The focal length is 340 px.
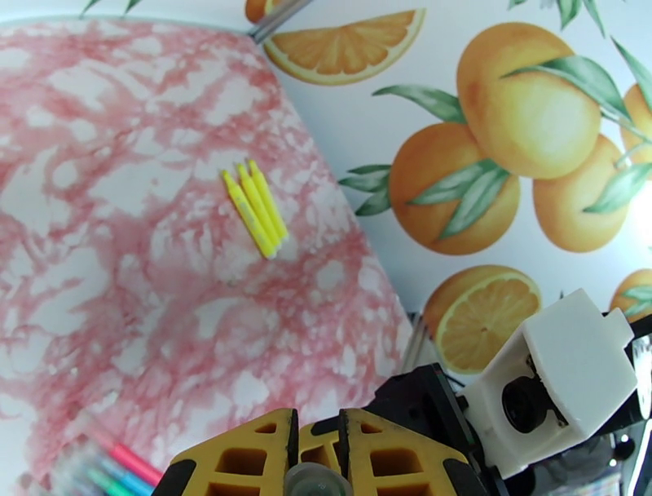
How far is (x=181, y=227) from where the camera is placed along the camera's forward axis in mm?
334

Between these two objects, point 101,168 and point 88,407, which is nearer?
point 88,407

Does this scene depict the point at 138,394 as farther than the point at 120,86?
No

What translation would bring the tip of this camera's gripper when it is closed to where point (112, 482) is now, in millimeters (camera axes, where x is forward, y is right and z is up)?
(81, -155, -121)

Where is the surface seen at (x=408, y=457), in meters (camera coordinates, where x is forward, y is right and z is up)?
(0.067, 0.021, -0.047)

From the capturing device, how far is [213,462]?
6.1 cm

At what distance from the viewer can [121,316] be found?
25.0 centimetres

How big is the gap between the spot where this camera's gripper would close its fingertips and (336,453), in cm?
3.9

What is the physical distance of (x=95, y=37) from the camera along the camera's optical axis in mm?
288

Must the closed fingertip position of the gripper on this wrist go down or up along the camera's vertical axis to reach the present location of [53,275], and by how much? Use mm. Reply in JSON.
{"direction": "up", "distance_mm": 30}

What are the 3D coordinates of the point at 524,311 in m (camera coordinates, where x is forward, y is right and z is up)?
(0.648, 0.450, -0.128)

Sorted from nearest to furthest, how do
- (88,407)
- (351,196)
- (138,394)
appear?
(88,407)
(138,394)
(351,196)

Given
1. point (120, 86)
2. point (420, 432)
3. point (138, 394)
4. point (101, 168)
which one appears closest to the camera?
point (420, 432)

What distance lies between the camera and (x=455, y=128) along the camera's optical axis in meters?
0.58

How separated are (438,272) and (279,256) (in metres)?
0.40

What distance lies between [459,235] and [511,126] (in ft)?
0.80

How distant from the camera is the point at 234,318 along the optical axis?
13.71 inches

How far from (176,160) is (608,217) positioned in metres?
0.76

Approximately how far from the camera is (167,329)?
28.2cm

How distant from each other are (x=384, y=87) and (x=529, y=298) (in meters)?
0.53

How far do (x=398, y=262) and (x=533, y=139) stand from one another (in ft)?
1.27

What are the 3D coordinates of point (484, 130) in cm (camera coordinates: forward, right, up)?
(55.3, 30.5, 22.5)

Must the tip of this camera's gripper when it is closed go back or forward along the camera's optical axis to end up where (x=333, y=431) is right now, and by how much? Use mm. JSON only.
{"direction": "forward", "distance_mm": 29}

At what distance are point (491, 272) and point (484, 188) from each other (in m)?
0.18

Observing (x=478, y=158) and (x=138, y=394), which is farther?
(x=478, y=158)

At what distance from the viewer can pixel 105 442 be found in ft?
0.63

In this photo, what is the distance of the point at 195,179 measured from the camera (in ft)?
1.21
